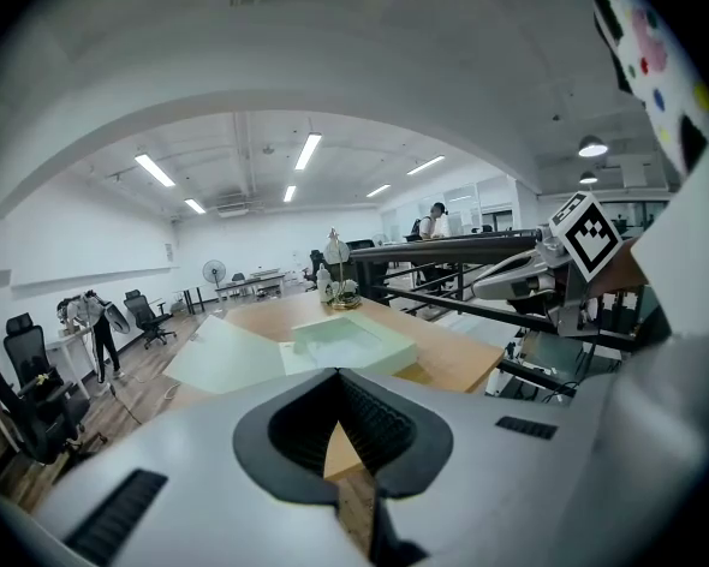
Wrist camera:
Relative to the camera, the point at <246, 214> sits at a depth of 5.05 meters.
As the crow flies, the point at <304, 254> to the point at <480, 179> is 5.74 meters.
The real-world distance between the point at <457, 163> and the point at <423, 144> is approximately 1.41 meters.
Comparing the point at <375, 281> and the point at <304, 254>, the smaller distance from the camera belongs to the point at <375, 281>.
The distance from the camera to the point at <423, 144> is 3.86 meters.
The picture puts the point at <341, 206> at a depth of 6.08 meters.
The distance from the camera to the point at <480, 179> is 4.09 meters.
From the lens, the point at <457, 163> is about 4.45 meters away.
